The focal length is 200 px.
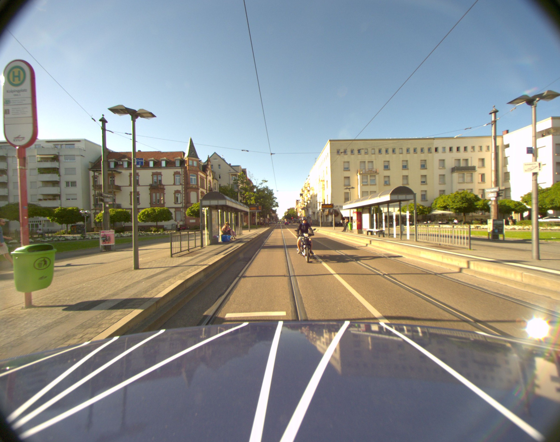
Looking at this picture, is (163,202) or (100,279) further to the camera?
(163,202)

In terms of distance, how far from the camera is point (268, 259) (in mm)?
8785

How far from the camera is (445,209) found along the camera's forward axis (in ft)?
123

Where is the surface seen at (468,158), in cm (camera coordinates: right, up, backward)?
(3969, 1367, -4167)

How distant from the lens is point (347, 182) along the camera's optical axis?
4196cm

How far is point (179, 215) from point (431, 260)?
148ft

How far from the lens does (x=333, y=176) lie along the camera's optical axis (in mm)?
41614

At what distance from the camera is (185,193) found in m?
42.2

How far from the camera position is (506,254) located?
24.4 ft

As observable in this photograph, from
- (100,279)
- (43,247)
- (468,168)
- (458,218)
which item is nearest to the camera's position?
(100,279)

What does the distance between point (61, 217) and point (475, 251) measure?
179 ft

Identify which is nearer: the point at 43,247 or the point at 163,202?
the point at 43,247

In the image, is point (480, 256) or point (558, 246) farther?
point (558, 246)

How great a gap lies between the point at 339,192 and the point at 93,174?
52.9 metres

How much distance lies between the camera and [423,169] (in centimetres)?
4157

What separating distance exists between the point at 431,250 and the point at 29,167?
70.4 m

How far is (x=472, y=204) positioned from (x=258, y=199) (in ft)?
128

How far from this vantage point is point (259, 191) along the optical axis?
143ft

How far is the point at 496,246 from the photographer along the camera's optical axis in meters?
9.71

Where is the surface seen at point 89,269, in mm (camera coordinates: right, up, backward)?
(-6939, -1664, -7141)

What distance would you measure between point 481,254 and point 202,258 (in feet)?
34.9

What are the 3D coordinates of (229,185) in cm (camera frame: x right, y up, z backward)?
(-1387, 1004, -5297)

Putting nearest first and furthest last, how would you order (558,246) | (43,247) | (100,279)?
(100,279)
(558,246)
(43,247)
